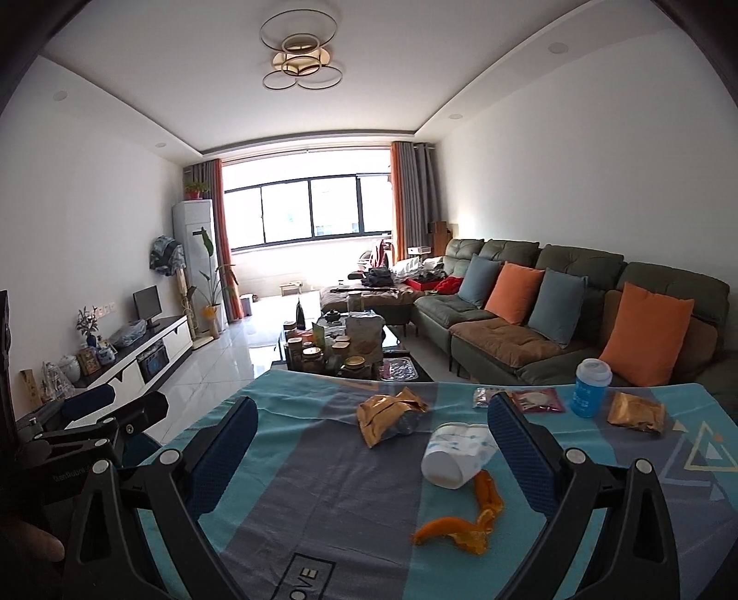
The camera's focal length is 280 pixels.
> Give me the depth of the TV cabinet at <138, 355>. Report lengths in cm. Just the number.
165.8
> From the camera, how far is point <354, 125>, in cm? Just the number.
297.6
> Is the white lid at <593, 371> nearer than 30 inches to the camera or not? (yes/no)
Yes.
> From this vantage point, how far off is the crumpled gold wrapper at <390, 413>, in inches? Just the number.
13.6
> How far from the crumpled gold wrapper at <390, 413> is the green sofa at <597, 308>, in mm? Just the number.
1440
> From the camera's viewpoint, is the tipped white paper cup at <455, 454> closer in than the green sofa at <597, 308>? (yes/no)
Yes.
